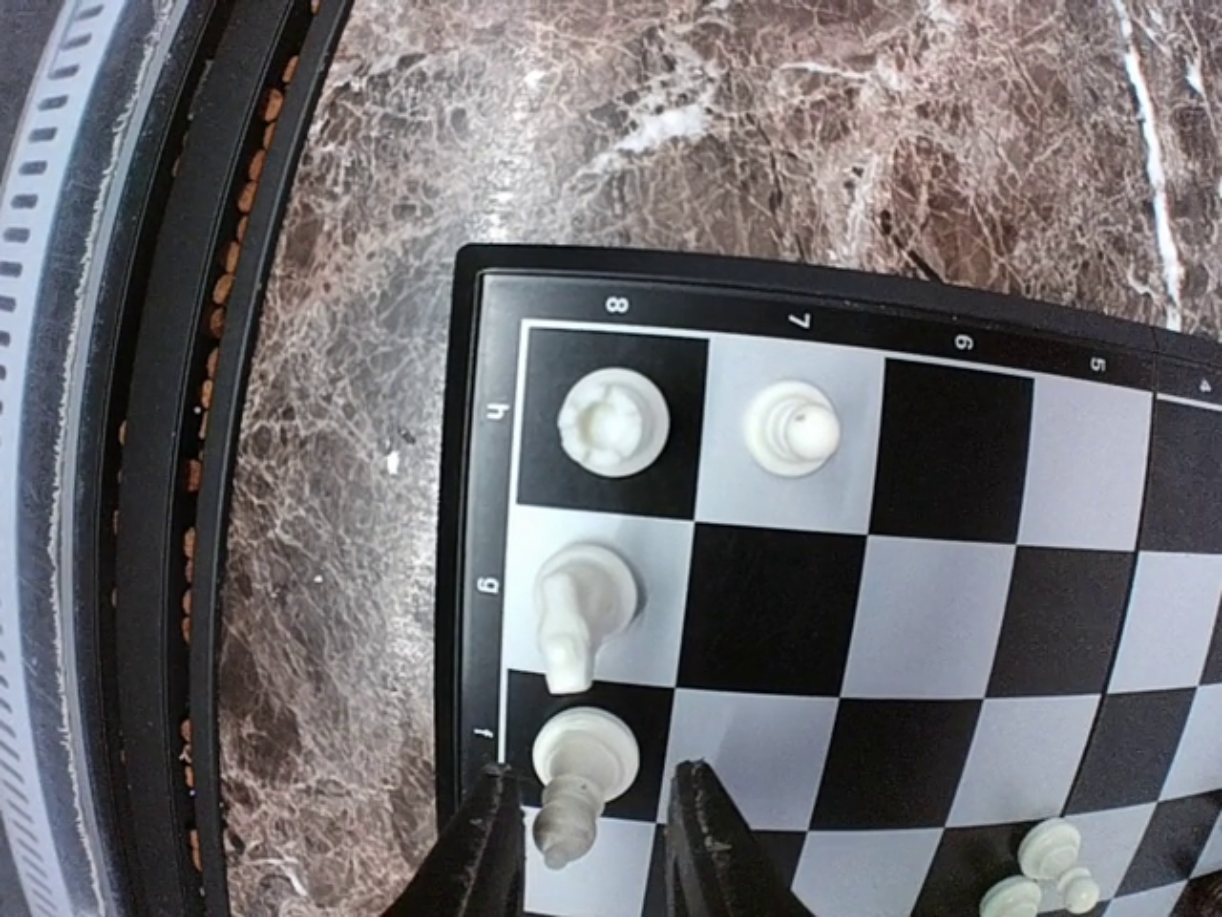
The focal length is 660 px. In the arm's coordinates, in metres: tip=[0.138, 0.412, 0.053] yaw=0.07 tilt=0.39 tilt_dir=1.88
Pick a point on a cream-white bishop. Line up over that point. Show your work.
Cream-white bishop: pixel (579, 765)
Where the gripper would land: (596, 788)
Gap right in the image ≈ -0.004 m
Gap up in the image ≈ -0.002 m
Image right, in the arm's axes = (cos(yaw), sin(yaw)) = (cos(0.07), sin(0.07)) = (0.998, 0.070)
Image up, in the arm's axes = (-sin(yaw), cos(yaw)) = (-0.070, 0.998)
Move = gap right × image right + gap up × image up = -0.004 × (0.998, 0.070) + (-0.002) × (-0.070, 0.998) = (-0.004, -0.002) m
Target = tip + move = (0.138, 0.412) + (-0.004, -0.002) = (0.134, 0.410) m
Distance to move = √((-0.004)² + (-0.002)²) = 0.004 m
Lined up before the move (within 0.02 m)? 0.004 < 0.02, so yes
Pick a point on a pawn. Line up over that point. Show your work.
Pawn: pixel (793, 426)
Where the gripper would land: (596, 788)
Gap right in the image ≈ 0.031 m
Gap up in the image ≈ 0.056 m
Image right, in the arm's axes = (cos(yaw), sin(yaw)) = (cos(0.07), sin(0.07)) = (0.998, 0.070)
Image up, in the arm's axes = (-sin(yaw), cos(yaw)) = (-0.070, 0.998)
Move = gap right × image right + gap up × image up = 0.031 × (0.998, 0.070) + 0.056 × (-0.070, 0.998) = (0.027, 0.058) m
Target = tip + move = (0.138, 0.412) + (0.027, 0.058) = (0.165, 0.470) m
Distance to move = √(0.027² + 0.058²) = 0.064 m
Lined up before the move (within 0.02 m)? 0.064 ≥ 0.02, so no
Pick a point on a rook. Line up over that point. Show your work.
Rook: pixel (611, 421)
Where the gripper would land: (596, 788)
Gap right in the image ≈ 0.001 m
Gap up in the image ≈ 0.057 m
Image right, in the arm's axes = (cos(yaw), sin(yaw)) = (cos(0.07), sin(0.07)) = (0.998, 0.070)
Image up, in the arm's axes = (-sin(yaw), cos(yaw)) = (-0.070, 0.998)
Move = gap right × image right + gap up × image up = 0.001 × (0.998, 0.070) + 0.057 × (-0.070, 0.998) = (-0.003, 0.057) m
Target = tip + move = (0.138, 0.412) + (-0.003, 0.057) = (0.135, 0.469) m
Distance to move = √((-0.003)² + 0.057²) = 0.057 m
Lined up before the move (within 0.02 m)? 0.057 ≥ 0.02, so no
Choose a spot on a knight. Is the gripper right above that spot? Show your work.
Knight: pixel (579, 608)
Where the gripper would land: (596, 788)
Gap right in the image ≈ -0.003 m
Gap up in the image ≈ 0.031 m
Image right, in the arm's axes = (cos(yaw), sin(yaw)) = (cos(0.07), sin(0.07)) = (0.998, 0.070)
Image up, in the arm's axes = (-sin(yaw), cos(yaw)) = (-0.070, 0.998)
Move = gap right × image right + gap up × image up = -0.003 × (0.998, 0.070) + 0.031 × (-0.070, 0.998) = (-0.005, 0.031) m
Target = tip + move = (0.138, 0.412) + (-0.005, 0.031) = (0.133, 0.443) m
Distance to move = √((-0.005)² + 0.031²) = 0.031 m
Lined up (within 0.02 m)? 0.031 ≥ 0.02, so no
